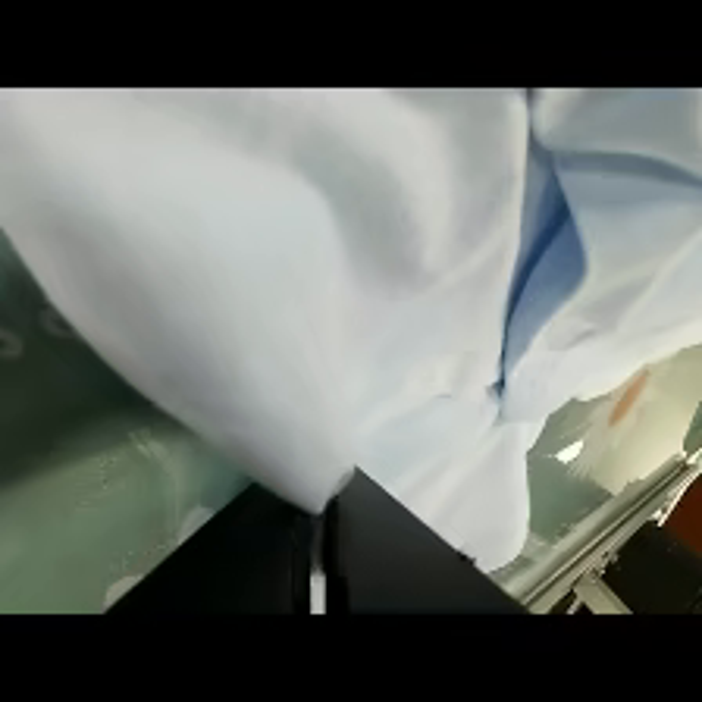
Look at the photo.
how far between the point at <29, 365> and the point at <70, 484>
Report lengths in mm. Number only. 32
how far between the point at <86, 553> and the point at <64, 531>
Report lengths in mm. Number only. 11
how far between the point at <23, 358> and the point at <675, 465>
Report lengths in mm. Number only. 753
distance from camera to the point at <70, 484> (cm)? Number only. 14.5
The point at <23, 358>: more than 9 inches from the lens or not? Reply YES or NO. NO
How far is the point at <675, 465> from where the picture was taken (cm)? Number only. 75.3
